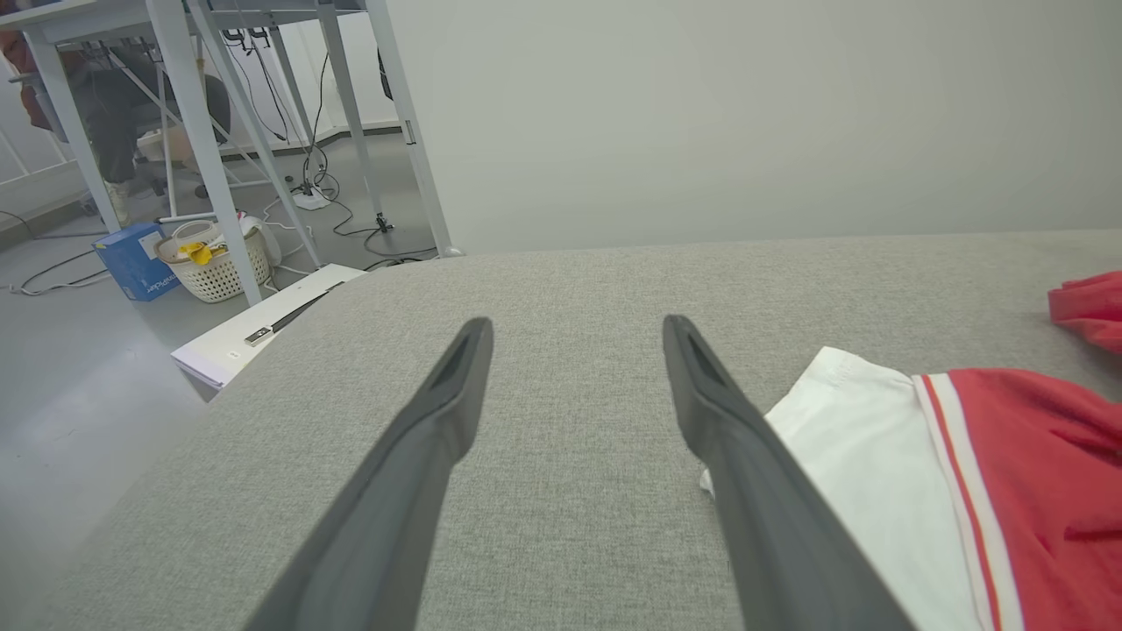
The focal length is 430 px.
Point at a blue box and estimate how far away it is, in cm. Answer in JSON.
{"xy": [145, 279], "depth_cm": 112.2}
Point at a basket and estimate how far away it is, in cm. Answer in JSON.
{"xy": [208, 279], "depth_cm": 103.8}
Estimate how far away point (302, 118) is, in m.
1.950
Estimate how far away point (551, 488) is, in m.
0.199
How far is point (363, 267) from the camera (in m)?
1.184
